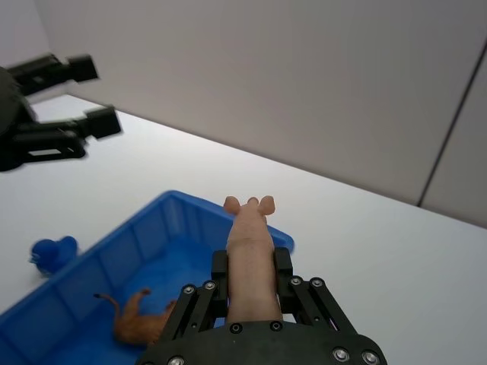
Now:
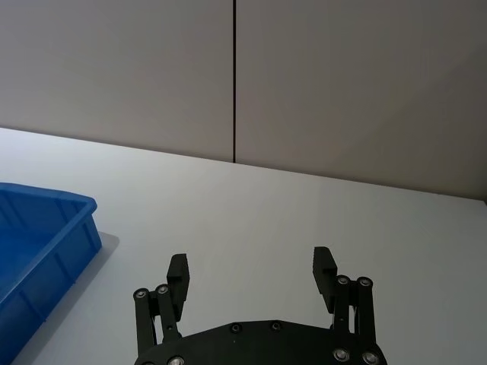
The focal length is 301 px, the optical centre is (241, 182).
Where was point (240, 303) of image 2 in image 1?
out of view
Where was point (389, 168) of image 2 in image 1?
out of view
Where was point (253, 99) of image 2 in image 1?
[478, 140]
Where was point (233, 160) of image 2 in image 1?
[418, 204]
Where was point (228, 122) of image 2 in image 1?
[429, 161]
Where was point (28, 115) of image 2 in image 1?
[197, 118]
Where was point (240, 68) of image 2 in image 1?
[475, 99]
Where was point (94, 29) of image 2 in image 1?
[294, 41]
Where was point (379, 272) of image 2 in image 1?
out of view
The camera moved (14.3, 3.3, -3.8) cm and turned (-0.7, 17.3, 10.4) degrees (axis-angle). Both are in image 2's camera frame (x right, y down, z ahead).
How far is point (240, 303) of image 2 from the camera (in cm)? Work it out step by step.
Match in image 1: out of view, so can't triangulate
Estimated depth ≈ 33.4 cm
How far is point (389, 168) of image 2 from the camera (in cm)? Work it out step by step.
Match in image 1: out of view, so can't triangulate
Estimated depth ≈ 49.6 cm
